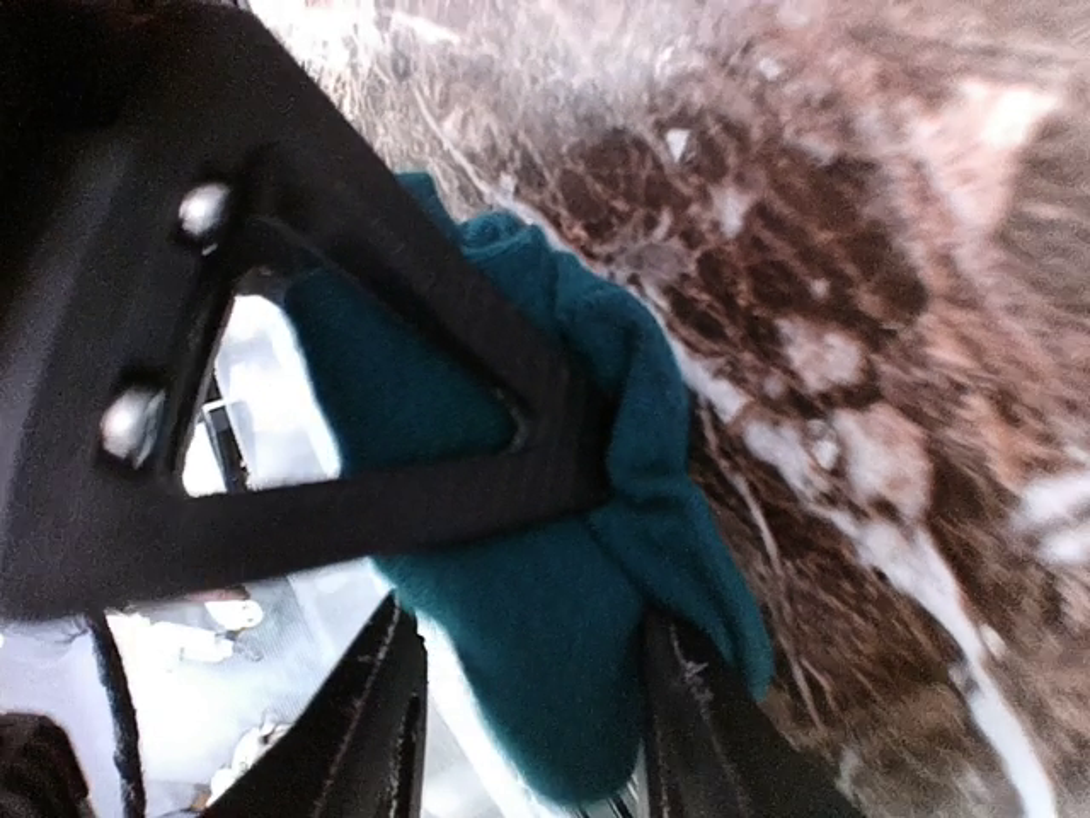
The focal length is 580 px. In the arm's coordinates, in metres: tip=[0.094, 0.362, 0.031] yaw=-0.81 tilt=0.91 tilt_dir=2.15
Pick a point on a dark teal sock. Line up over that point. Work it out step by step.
Dark teal sock: pixel (511, 580)
Going straight down, the gripper lands at: (535, 618)
Offset right in the picture ≈ 0.000 m
Offset up in the picture ≈ 0.010 m
Picture right, in the arm's axes = (cos(yaw), sin(yaw)) = (cos(-0.81), sin(-0.81)) = (0.689, -0.724)
Picture up, in the arm's axes = (-sin(yaw), cos(yaw)) = (0.724, 0.689)
Move = offset right × picture right + offset up × picture up = 0.000 × (0.689, -0.724) + 0.010 × (0.724, 0.689) = (0.007, 0.007) m
Goal = tip + move = (0.094, 0.362) + (0.007, 0.007) = (0.101, 0.369) m
Distance to move = √(0.007² + 0.007²) = 0.010 m
Lined up already (within 0.02 m)? 0.010 < 0.02, so yes
